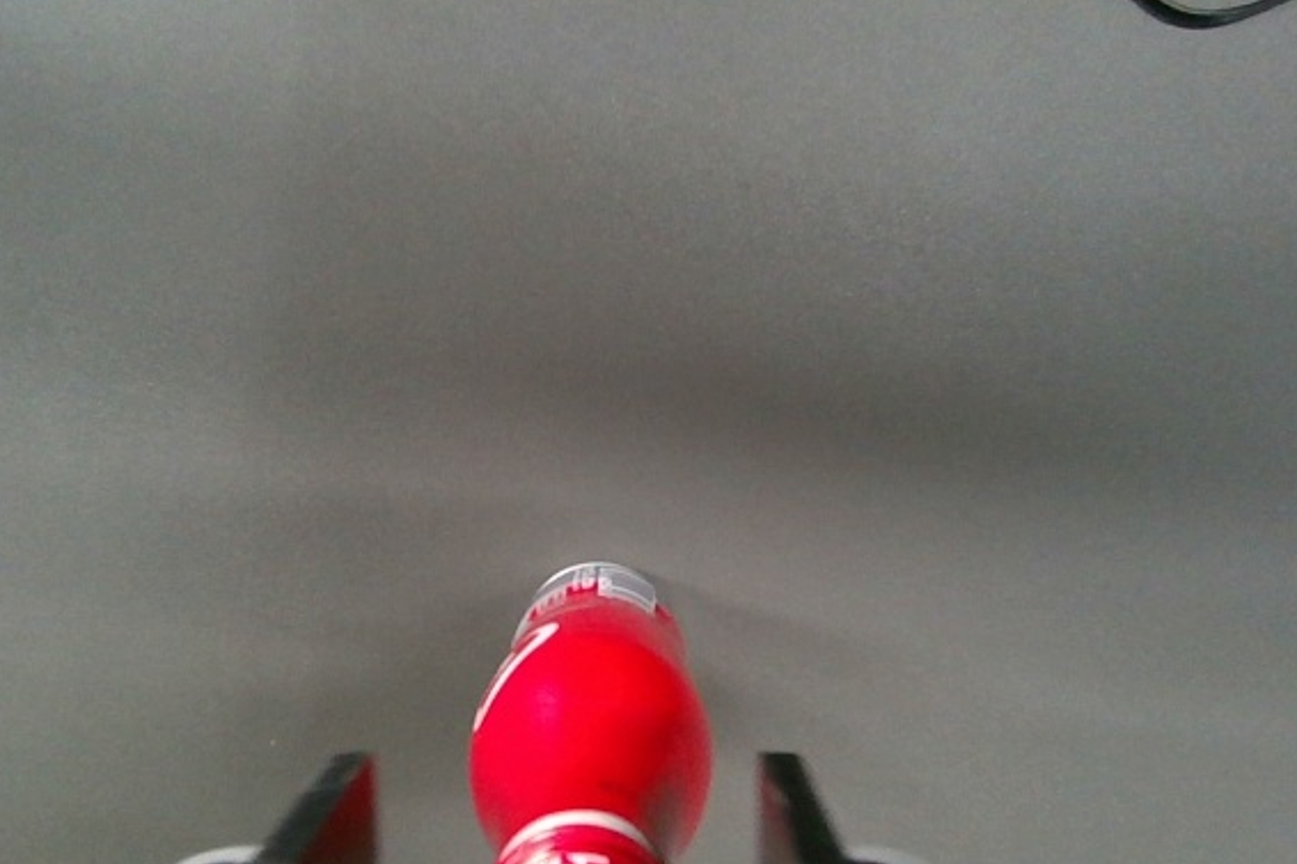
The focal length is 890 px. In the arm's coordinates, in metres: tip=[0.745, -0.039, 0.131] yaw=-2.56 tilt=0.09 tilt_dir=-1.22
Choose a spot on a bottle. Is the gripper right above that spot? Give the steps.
Bottle: at (592, 745)
Where the gripper would land: (555, 785)
Gap right in the image ≈ 0.007 m
Gap up in the image ≈ 0.009 m
Image right, in the arm's axes = (cos(yaw), sin(yaw)) = (cos(-2.56), sin(-2.56)) = (-0.836, -0.549)
Image up, in the arm's axes = (-sin(yaw), cos(yaw)) = (0.549, -0.836)
Move = gap right × image right + gap up × image up = 0.007 × (-0.836, -0.549) + 0.009 × (0.549, -0.836) = (-0.001, -0.011) m
New position = tip + move = (0.745, -0.039) + (-0.001, -0.011) = (0.744, -0.050) m
Distance to move = √((-0.001)² + (-0.011)²) = 0.011 m
Lined up (within 0.02 m)? 0.011 < 0.02, so yes
